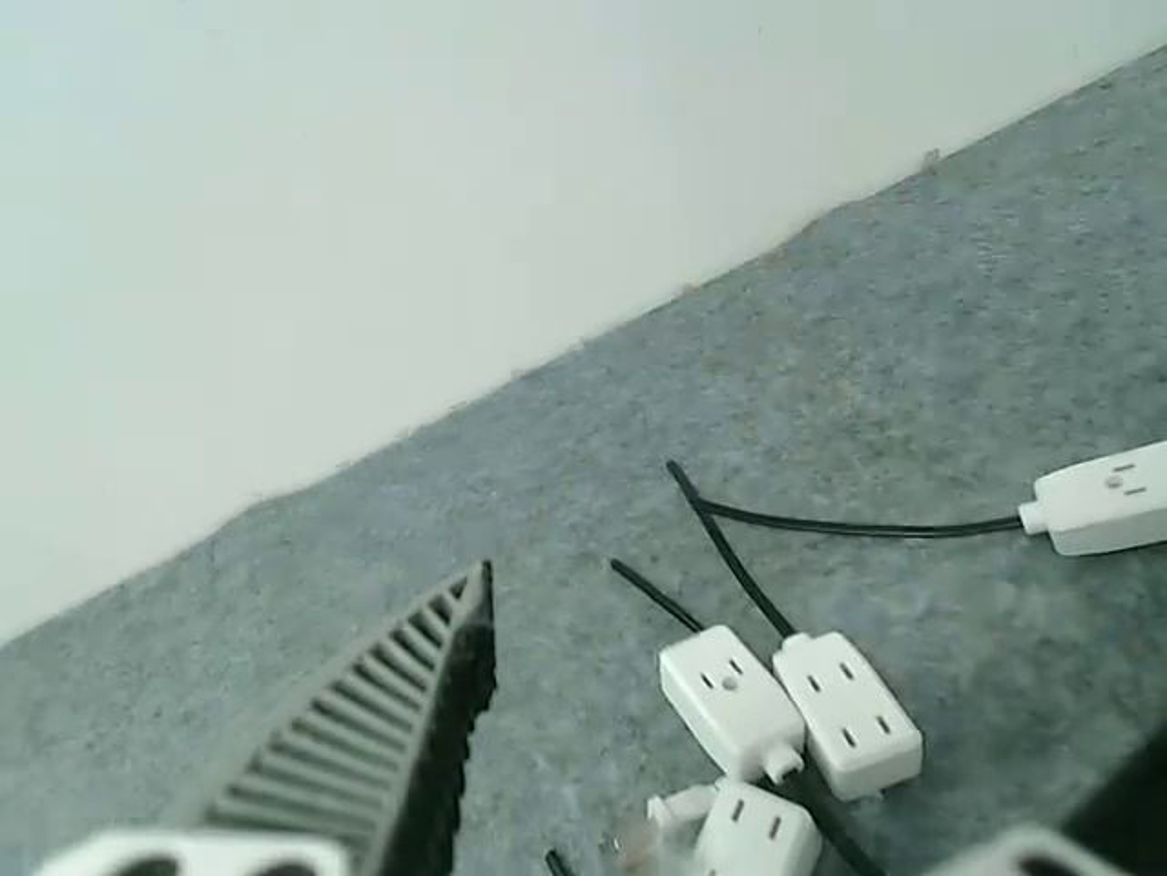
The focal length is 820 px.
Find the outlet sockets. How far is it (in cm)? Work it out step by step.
Pixel: (730, 698)
Edge pixels: (684, 638), (765, 751)
Apparent size = √((765 − 684)² + (751 − 638)²) = 139 px
True size ≈ 4.7 cm
Distance from the camera = focal length × true size ÷ apparent size = 820 × 4.7 ÷ 139 = 27.7 cm
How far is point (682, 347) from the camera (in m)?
0.476
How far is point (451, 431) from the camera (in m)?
0.493
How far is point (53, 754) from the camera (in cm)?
39.7
